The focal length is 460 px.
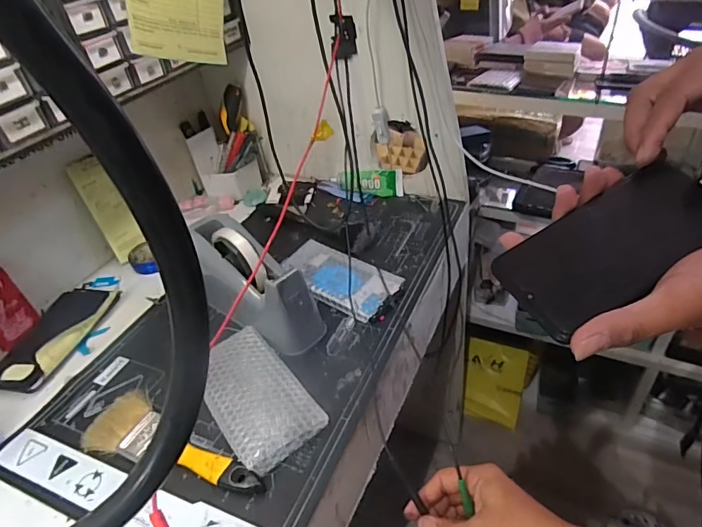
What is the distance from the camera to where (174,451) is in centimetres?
24.0

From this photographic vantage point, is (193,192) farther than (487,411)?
No

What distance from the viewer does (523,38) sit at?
1.713 meters

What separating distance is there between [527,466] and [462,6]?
1.271 meters

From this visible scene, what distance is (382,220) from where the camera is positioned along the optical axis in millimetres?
741

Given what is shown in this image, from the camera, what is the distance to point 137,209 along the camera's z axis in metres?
0.201

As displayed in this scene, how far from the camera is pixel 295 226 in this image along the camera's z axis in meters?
0.759

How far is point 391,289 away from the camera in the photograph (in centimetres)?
60.2

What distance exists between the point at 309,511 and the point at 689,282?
0.352m

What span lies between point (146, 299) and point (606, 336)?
0.599 meters

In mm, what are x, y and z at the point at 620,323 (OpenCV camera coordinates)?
(150, 34, 245)

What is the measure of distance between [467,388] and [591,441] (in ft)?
1.122

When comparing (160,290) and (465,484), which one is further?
(160,290)

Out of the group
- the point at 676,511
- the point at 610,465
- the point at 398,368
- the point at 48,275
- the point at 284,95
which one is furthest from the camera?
the point at 610,465

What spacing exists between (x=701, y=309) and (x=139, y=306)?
0.637m

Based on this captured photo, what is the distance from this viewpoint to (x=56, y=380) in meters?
0.568

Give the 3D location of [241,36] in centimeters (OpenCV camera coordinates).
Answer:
(-17.2, -36.0, 75.4)

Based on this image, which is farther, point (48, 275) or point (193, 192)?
point (193, 192)

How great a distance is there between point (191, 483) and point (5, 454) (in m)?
0.209

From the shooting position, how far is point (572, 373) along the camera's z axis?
1240 millimetres

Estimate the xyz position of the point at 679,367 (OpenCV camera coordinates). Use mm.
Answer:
(745, 235, 988)

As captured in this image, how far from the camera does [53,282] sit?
68.4 centimetres

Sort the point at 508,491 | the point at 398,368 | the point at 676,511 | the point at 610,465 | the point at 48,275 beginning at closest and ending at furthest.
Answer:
the point at 508,491 → the point at 398,368 → the point at 48,275 → the point at 676,511 → the point at 610,465
